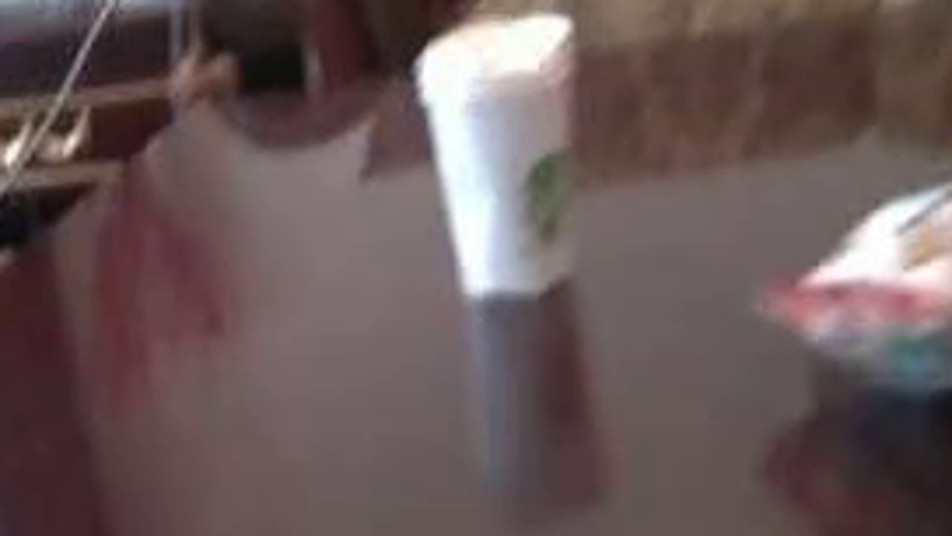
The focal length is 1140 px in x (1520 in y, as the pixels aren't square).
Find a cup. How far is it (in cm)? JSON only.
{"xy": [491, 78], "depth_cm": 54.9}
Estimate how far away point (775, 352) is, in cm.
47.8
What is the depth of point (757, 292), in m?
0.525
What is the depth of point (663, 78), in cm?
83.8
